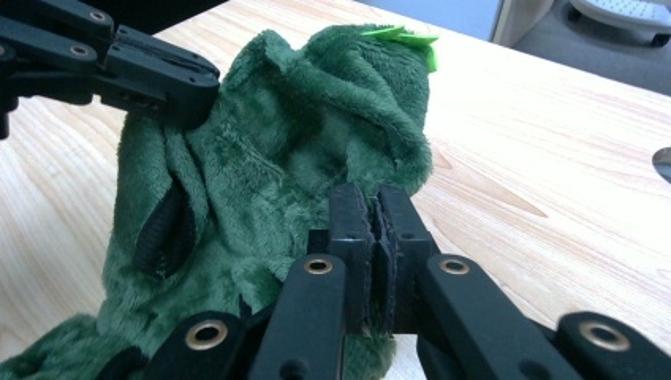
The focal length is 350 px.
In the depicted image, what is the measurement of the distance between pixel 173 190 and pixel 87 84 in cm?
4.6

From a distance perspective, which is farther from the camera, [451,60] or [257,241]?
[451,60]

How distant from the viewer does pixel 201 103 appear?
0.132 meters

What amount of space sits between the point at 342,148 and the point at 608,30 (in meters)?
1.798

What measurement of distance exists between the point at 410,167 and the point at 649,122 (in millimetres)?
291

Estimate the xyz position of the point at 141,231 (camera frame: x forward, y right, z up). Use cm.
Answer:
(13.3, -7.5, -1.6)

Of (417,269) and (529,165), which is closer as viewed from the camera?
(417,269)

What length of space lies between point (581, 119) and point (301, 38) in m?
0.299

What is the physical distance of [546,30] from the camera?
1.429 m

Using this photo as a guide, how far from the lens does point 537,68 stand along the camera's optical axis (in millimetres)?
334

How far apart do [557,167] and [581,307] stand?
10.9 centimetres

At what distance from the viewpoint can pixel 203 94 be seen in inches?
5.03

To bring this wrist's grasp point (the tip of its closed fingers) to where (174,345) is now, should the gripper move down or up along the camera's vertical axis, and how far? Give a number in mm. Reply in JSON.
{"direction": "down", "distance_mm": 18}

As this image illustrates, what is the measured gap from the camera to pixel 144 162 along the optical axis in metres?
0.134

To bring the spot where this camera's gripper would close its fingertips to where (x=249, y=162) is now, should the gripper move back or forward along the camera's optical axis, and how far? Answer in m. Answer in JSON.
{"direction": "forward", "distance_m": 0.029}

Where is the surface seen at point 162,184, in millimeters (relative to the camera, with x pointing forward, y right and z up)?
(133, -67, 2)

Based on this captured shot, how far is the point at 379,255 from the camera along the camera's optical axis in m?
0.084

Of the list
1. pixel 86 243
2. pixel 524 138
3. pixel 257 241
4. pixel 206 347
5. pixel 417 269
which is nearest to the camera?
pixel 206 347

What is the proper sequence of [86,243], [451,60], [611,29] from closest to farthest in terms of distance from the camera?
[86,243], [451,60], [611,29]

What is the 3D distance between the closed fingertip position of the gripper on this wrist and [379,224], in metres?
0.022

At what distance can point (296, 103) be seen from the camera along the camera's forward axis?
0.138 metres

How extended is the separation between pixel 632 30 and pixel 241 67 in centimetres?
182.7

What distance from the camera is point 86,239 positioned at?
0.242 meters

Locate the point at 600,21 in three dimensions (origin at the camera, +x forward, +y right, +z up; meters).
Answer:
(1.415, 1.100, 0.697)

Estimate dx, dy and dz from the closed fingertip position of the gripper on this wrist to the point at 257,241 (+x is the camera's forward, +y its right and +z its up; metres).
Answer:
(0.019, -0.038, -0.013)

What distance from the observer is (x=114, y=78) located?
0.126 metres

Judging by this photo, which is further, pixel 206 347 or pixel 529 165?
pixel 529 165
